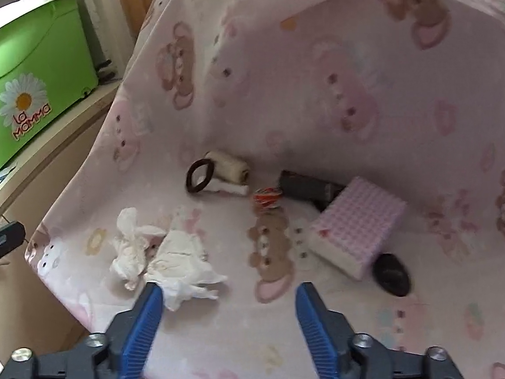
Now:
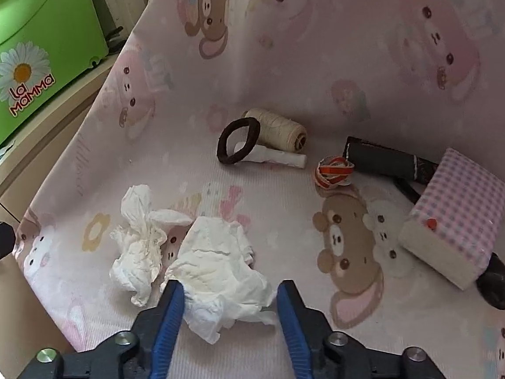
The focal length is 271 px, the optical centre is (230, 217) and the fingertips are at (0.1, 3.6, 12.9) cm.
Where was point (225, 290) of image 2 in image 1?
[185, 277]
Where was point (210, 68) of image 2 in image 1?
[181, 116]
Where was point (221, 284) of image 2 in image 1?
[183, 273]
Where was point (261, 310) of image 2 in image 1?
[208, 290]
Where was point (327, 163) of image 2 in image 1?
[261, 192]
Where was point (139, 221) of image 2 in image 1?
[130, 233]
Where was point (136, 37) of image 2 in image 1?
[125, 89]
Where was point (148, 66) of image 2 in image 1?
[135, 114]
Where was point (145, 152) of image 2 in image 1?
[132, 182]
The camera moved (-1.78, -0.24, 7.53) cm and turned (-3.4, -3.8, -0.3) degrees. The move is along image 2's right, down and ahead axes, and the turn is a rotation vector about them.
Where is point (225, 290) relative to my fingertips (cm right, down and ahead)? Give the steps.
In image 1: (185, 277)
Lens distortion: small
With the camera's turn undone = (185, 277) rotated by (3.4, 3.8, 0.3) degrees = (203, 260)
Shift in y = 260 - 290 = -30 px
Pixels from centre = 260 - 217 = 43 px
Depth = (focal length * move down - pixels from centre * move ahead) / shift = (271 * (-0.24) - 43 * 7.53) / (-30) = (-65.04 - 323.79) / (-30) = -388.83 / (-30) = 13.0 cm
Right of the camera = (x - centre x) * depth / focal length = (225 - 230) * 13.0 / 271 = -0.2 cm
Down from the camera = (y - centre y) * depth / focal length = (290 - 217) * 13.0 / 271 = 3.5 cm
Offset = (right, down, depth) - fingertips = (-0.2, 3.5, 13.0) - (0.1, 3.6, 12.9) = (-0.3, -0.1, 0.1) cm
Between the fingers? yes
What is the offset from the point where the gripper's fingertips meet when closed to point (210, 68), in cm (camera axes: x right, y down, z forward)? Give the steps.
In image 1: (181, 116)
Lens distortion: too large to triangulate
Depth by eye ≈ 20.5 cm
Right of the camera ≈ -1.7 cm
Down from the camera ≈ -12.7 cm
Offset = (right, down, depth) - fingertips = (-1.7, -12.7, 20.5) - (0.1, 3.6, 12.9) = (-1.8, -16.3, 7.6) cm
Between the fingers? no
